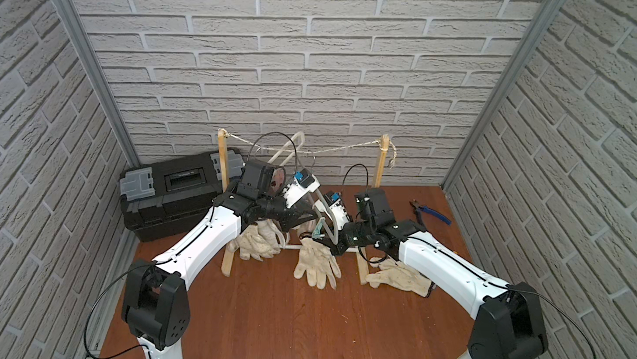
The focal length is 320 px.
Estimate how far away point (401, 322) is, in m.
0.900
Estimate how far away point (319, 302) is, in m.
0.931
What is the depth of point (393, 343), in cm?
86.7
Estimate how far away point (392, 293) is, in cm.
95.6
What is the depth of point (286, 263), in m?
1.008
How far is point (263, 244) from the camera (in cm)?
91.1
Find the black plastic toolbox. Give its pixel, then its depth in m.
(166, 201), 0.950 m
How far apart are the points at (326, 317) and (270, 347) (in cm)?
17.8
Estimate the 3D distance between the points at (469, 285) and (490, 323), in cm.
6.4
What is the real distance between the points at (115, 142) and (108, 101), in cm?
14.1
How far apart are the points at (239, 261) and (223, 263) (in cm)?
5.2
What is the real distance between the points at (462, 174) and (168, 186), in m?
1.045
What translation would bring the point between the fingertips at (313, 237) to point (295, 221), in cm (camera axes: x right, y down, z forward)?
-5.1, -4.2, -8.5
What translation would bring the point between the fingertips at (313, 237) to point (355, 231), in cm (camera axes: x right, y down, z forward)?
8.6, -2.0, -11.2
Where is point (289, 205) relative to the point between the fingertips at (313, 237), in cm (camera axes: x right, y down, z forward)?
-6.7, -8.0, -11.0
